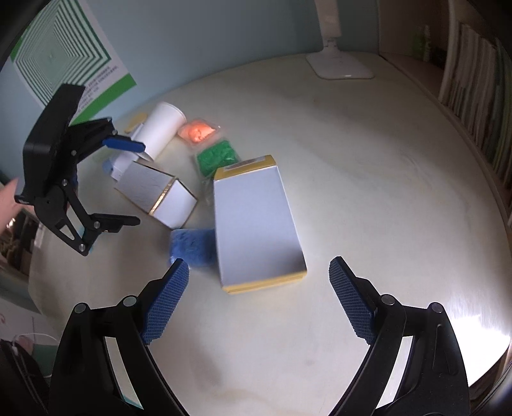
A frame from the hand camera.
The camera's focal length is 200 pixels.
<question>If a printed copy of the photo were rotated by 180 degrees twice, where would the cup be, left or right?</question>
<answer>left</answer>
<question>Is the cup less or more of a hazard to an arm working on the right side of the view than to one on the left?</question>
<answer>less</answer>
